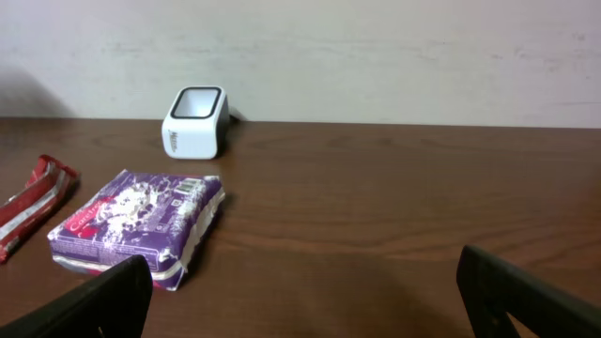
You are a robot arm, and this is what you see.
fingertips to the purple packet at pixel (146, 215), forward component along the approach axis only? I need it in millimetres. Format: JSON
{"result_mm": 167}
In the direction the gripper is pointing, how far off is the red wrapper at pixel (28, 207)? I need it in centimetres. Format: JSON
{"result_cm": 22.8}
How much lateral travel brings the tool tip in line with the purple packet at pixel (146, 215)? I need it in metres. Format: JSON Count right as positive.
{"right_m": -0.142}
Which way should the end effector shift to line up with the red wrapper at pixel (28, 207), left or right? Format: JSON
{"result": "left"}
